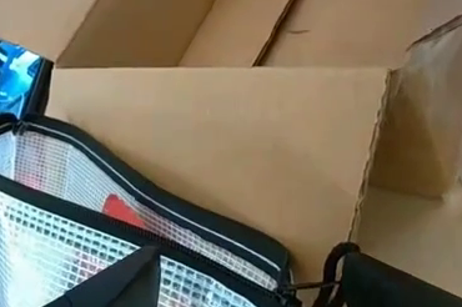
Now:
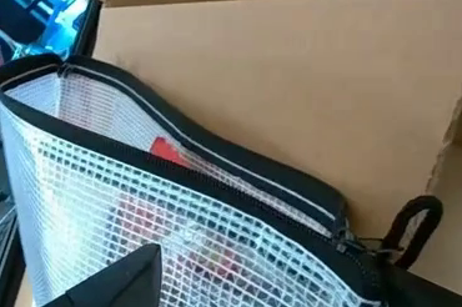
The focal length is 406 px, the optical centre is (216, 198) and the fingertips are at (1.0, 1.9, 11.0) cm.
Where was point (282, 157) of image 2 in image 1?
[227, 212]
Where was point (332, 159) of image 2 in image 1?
[270, 213]
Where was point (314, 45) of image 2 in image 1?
[247, 111]
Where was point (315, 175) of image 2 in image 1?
[257, 228]
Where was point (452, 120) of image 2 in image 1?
[364, 178]
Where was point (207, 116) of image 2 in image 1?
[157, 172]
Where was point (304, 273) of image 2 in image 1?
out of view
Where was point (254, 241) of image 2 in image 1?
[205, 296]
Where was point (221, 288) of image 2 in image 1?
out of view
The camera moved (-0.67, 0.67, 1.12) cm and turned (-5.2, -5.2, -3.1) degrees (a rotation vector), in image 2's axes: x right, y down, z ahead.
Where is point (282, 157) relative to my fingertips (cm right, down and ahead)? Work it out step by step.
Same point in image 1: (227, 212)
Lens distortion: small
Corrected for the turn = (227, 212) rotated by (5.2, 5.2, 3.1) degrees = (264, 177)
Disparity in y = 177 - 157 = 20 px
Pixels from centre = 177 - 198 = -21 px
Depth = (focal length * move down - pixels from centre * move ahead) / disparity = (406 * 0.67 - (-21) * 1.12) / 20 = (272.02 - (-23.52)) / 20 = 295.54 / 20 = 14.8 cm
Right of the camera = (x - centre x) * depth / focal length = (282 - 216) * 14.8 / 406 = 2.4 cm
Down from the camera = (y - centre y) * depth / focal length = (157 - 198) * 14.8 / 406 = -1.5 cm
From the fingertips = (right, down, depth) - fingertips = (2.4, -1.5, 14.8) - (1.0, 1.9, 11.0) = (1.4, -3.4, 3.8) cm
Between the fingers? no
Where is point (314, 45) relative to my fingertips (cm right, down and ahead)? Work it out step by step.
Same point in image 1: (247, 111)
Lens distortion: small
Corrected for the turn = (247, 111) rotated by (5.2, 5.2, 3.1) degrees = (292, 73)
Disparity in y = 73 - 45 = 28 px
Pixels from centre = 73 - 198 = -125 px
Depth = (focal length * move down - pixels from centre * move ahead) / disparity = (406 * 0.67 - (-125) * 1.12) / 28 = (272.02 - (-140)) / 28 = 412.02 / 28 = 14.7 cm
Right of the camera = (x - centre x) * depth / focal length = (314 - 216) * 14.7 / 406 = 3.5 cm
Down from the camera = (y - centre y) * depth / focal length = (45 - 198) * 14.7 / 406 = -5.5 cm
From the fingertips = (right, down, depth) - fingertips = (3.5, -5.5, 14.7) - (1.0, 1.9, 11.0) = (2.5, -7.4, 3.7) cm
Between the fingers? no
